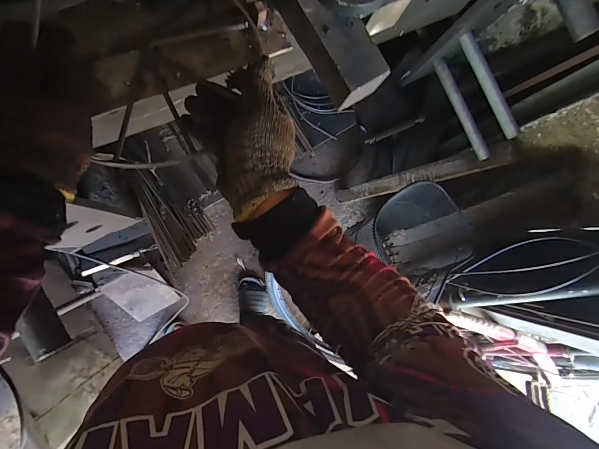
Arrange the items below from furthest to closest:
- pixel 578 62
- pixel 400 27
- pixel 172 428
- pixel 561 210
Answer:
1. pixel 561 210
2. pixel 578 62
3. pixel 400 27
4. pixel 172 428

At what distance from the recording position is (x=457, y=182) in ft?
3.548

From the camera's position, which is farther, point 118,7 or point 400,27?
point 118,7

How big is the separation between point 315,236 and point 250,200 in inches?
2.61

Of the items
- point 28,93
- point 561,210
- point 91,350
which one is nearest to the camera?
point 28,93

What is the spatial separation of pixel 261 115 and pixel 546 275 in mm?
567

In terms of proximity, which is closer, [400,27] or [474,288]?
[400,27]

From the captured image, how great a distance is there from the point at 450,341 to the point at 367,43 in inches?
11.38

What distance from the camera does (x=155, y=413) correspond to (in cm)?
25.5

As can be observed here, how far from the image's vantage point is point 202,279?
126.2cm

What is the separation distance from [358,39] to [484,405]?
0.322 m

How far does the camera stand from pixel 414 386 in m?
0.230

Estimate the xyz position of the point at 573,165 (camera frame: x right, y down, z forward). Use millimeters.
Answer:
(634, -136, 774)

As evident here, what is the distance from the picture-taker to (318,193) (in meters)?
1.346

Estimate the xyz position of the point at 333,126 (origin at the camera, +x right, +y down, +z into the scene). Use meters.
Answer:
(0.096, -0.281, 0.955)

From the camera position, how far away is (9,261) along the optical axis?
0.256 metres

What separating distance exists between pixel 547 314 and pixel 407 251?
1.734ft

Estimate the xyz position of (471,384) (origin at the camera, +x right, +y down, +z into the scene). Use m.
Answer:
(0.114, 0.106, 0.221)

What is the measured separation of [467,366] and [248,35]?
36.3 cm

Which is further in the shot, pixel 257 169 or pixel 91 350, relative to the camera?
pixel 91 350

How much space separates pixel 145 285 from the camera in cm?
105.2

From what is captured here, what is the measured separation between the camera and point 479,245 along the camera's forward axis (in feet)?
3.142

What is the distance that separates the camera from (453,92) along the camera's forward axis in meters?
0.747
